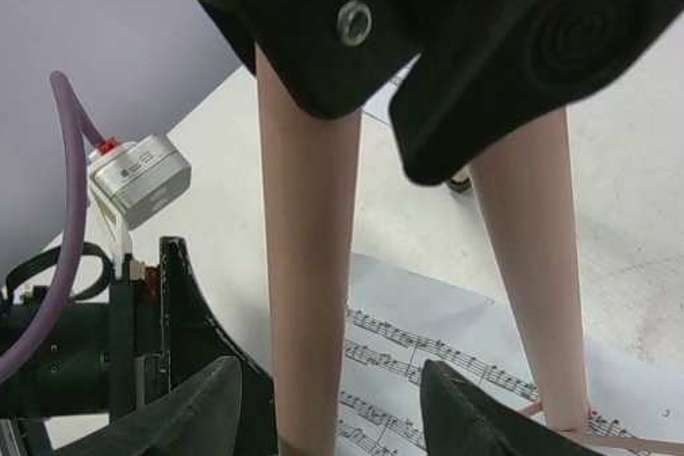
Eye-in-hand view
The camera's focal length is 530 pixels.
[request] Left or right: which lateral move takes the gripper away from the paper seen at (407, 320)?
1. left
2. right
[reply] 1
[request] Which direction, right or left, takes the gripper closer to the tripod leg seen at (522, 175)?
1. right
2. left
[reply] 1
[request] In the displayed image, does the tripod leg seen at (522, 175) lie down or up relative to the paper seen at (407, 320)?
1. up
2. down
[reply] 1
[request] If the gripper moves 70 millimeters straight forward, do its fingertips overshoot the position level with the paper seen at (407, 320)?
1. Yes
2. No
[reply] 2
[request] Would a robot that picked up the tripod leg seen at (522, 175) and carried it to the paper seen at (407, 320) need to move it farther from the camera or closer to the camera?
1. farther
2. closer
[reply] 1
